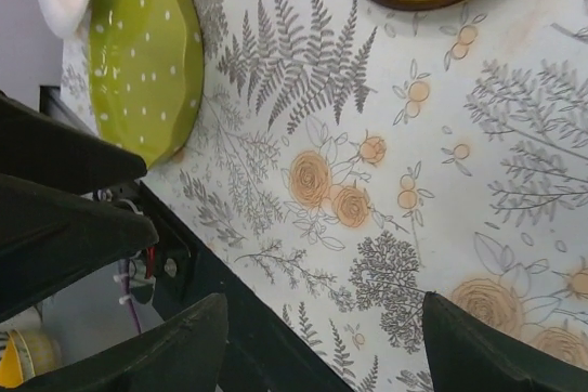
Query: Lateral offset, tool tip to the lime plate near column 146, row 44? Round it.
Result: Close to 0.17 metres to the left.
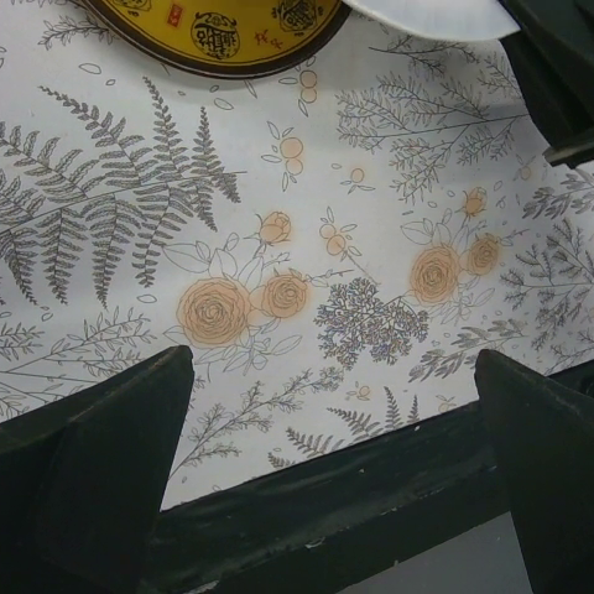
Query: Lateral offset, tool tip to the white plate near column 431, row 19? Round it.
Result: Close to 0.04 metres to the right.
